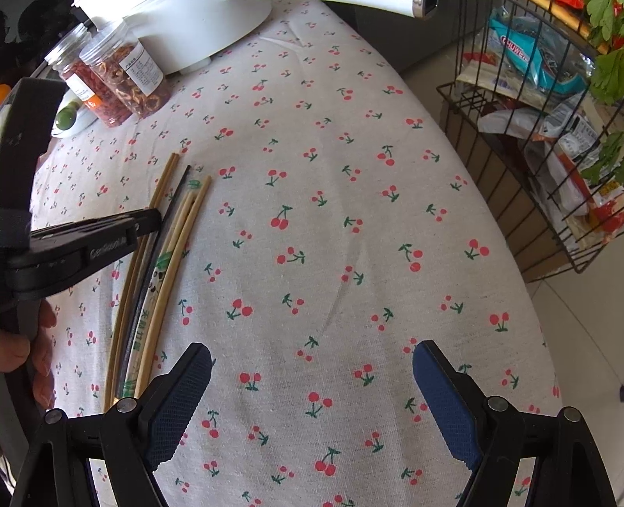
Weighing the spot at pixel x=522, y=211 against the spot at pixel x=76, y=323 for camera distance, the nearer is the spot at pixel x=76, y=323.
In this image, the depth of the spot at pixel x=334, y=89 is roughly 22.4 cm.
The spot at pixel x=76, y=323 lies at a distance from the spot at pixel x=348, y=192 of about 26.8 cm.
Measured from the camera, the farther of the spot at pixel x=348, y=192 and the spot at pixel x=433, y=288 is the spot at pixel x=348, y=192.
The spot at pixel x=315, y=50 has a depth from the camera of 24.9 cm.
